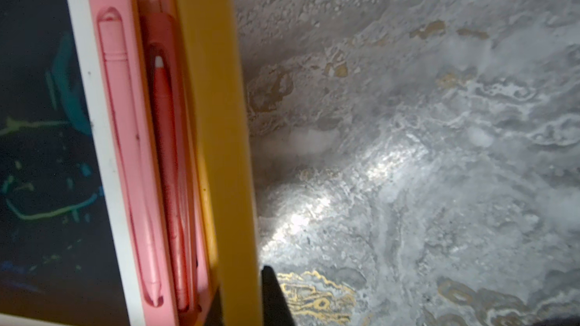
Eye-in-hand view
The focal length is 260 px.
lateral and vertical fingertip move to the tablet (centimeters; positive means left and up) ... 11, 0
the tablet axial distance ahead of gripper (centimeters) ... 3
